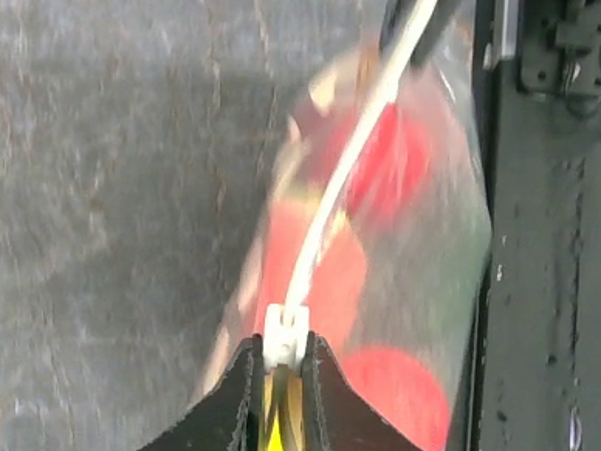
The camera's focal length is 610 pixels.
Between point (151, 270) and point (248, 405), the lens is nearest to point (248, 405).
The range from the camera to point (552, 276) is 41 centimetres.
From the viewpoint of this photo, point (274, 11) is 45 centimetres away.
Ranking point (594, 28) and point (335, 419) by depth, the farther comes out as point (594, 28).
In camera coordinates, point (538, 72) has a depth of 43 centimetres.
